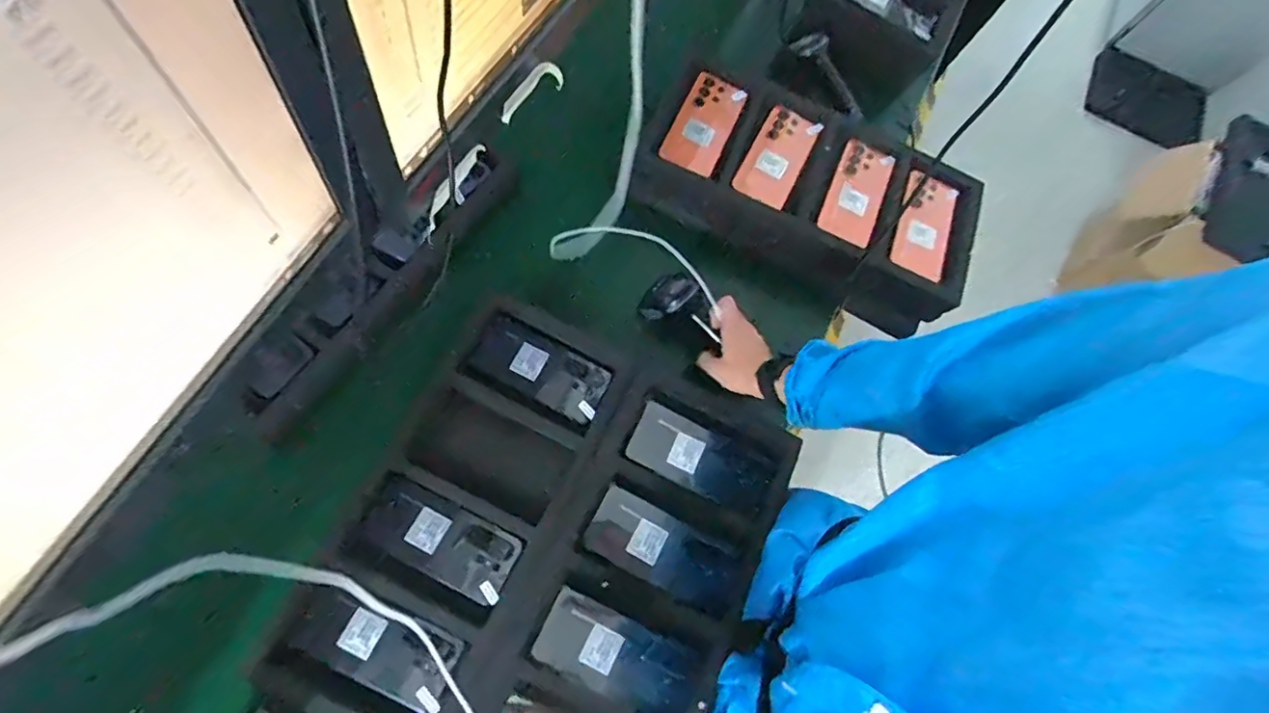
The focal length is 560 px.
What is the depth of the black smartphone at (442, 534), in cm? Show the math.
Opposite edges: (375, 503), (509, 576)
Actual size across the view: about 17.5 cm
Apparent size = sqrt((509 - 375)^2 + (576 - 503)^2) = 153 px
Distance = focal length * actual size / apparent size = 560 * 17.5 / 153 = 64.1 cm
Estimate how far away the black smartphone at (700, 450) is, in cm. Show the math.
Opposite edges: (636, 424), (766, 490)
Actual size across the view: about 17.7 cm
Apparent size = sqrt((766 - 636)^2 + (490 - 424)^2) = 146 px
Distance = focal length * actual size / apparent size = 560 * 17.7 / 146 = 67.9 cm
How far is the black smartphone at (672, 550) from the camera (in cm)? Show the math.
Opposite edges: (593, 514), (737, 594)
Actual size across the view: about 18.9 cm
Apparent size = sqrt((737 - 593)^2 + (594 - 514)^2) = 165 px
Distance = focal length * actual size / apparent size = 560 * 18.9 / 165 = 64.1 cm
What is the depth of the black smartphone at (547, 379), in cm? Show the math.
Opposite edges: (478, 339), (600, 403)
Actual size across the view: about 17.7 cm
Apparent size = sqrt((600 - 478)^2 + (403 - 339)^2) = 138 px
Distance = focal length * actual size / apparent size = 560 * 17.7 / 138 = 71.8 cm
